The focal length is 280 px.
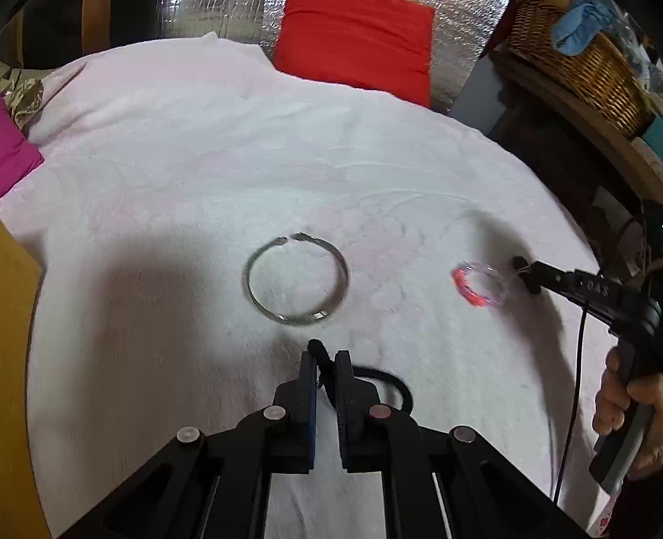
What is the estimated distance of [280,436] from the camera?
64 millimetres

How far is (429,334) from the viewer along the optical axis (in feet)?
0.533

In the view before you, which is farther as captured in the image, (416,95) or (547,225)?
(416,95)

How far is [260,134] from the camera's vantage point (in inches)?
10.02

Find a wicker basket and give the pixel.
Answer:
(582, 66)

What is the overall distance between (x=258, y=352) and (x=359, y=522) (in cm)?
10.6

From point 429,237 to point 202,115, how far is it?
11.49 inches

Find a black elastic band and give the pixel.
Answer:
(384, 379)

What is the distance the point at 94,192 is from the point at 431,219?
29.9cm

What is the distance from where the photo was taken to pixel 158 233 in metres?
0.159

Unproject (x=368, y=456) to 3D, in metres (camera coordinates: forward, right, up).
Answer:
(0.058, 0.010, -0.047)

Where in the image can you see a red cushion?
(356, 38)

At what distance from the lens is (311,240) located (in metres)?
0.181

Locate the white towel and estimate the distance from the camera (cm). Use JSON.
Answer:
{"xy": [187, 159], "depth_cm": 20.9}

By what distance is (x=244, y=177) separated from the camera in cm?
20.6

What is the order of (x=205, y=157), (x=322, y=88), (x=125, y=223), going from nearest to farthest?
(x=125, y=223) → (x=205, y=157) → (x=322, y=88)

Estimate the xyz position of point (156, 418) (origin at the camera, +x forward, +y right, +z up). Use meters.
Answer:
(0.099, -0.085, -0.071)

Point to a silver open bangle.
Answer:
[294,280]

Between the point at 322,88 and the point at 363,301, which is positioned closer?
the point at 363,301

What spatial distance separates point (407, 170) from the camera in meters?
0.272

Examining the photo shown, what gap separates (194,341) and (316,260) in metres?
0.089

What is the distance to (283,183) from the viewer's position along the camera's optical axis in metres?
0.209
